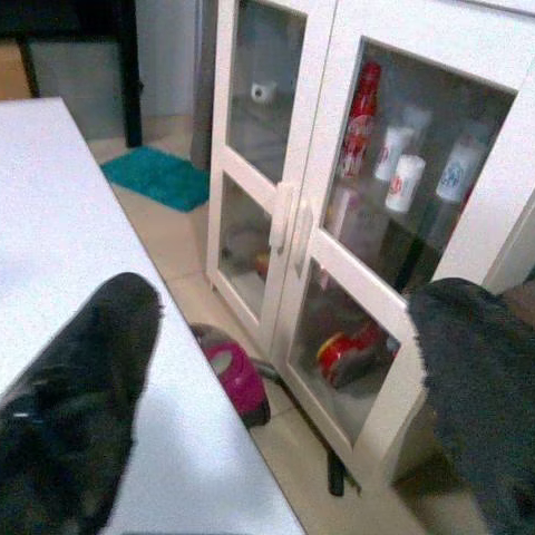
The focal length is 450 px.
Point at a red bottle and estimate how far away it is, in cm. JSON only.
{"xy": [362, 112], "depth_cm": 69.4}
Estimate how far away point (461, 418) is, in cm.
7.7
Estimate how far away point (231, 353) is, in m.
0.928
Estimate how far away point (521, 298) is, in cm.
60.0
